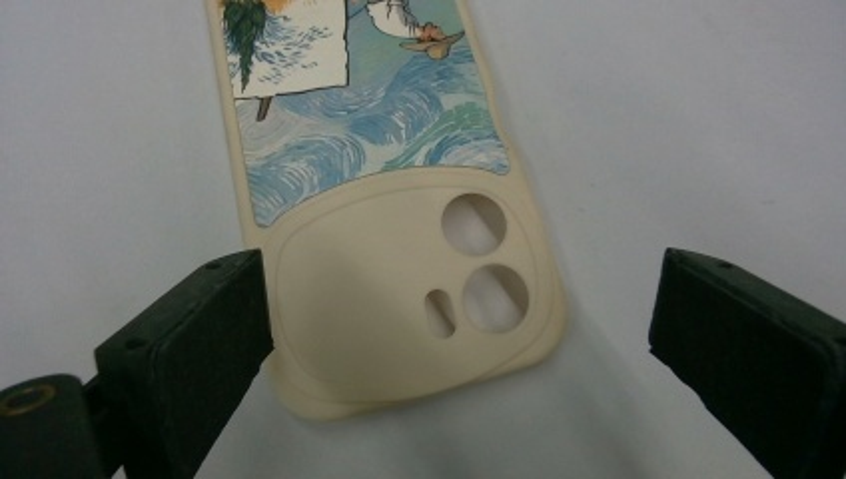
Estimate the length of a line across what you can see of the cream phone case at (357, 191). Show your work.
Real size ≈ 8.5 cm
Edge pixels: (241, 216), (518, 157)
Size in pixels = √((518 − 241)² + (216 − 157)²) = 283 px
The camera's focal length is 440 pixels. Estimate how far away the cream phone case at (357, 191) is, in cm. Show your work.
Distance = focal length × real size / size in pixels = 440 × 8.5 / 283 = 13.2 cm
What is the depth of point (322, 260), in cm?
12.1
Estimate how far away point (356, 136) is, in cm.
13.2
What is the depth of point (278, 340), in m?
0.116
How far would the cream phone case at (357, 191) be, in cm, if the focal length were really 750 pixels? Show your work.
Distance = focal length × real size / size in pixels = 750 × 8.5 / 283 = 22.5 cm
